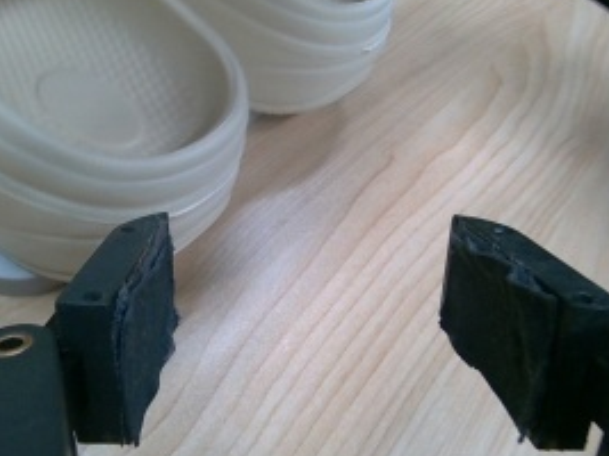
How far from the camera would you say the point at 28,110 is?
0.141 meters

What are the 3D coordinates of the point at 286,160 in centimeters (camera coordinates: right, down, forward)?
(-0.9, -3.0, 22.7)

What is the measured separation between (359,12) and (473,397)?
0.152m

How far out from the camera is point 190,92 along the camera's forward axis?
15.8 cm

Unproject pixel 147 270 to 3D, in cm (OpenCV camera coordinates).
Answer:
(-2.7, 0.7, 8.2)

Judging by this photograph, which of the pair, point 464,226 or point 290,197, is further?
point 290,197

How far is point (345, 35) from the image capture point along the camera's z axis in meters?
0.194

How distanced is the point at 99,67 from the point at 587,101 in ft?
1.049

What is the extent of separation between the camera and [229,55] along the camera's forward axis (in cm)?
15.0

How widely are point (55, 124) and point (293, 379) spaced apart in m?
0.112

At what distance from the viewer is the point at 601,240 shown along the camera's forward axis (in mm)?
270

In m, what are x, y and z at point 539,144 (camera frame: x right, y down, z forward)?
(0.135, -0.048, 0.301)

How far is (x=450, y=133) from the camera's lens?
279mm

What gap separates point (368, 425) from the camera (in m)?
0.170

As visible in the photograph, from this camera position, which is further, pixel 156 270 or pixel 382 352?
pixel 382 352

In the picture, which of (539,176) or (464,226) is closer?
(464,226)

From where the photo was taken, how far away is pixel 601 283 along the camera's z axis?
25.1cm

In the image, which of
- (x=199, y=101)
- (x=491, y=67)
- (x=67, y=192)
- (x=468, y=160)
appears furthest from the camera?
(x=491, y=67)

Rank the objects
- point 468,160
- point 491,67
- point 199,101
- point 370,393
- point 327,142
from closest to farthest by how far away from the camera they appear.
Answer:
point 199,101, point 370,393, point 327,142, point 468,160, point 491,67

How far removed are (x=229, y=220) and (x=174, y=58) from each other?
66 millimetres

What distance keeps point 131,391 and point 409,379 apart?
0.133 meters

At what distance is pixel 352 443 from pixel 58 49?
0.540 ft

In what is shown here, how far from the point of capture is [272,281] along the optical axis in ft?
0.620
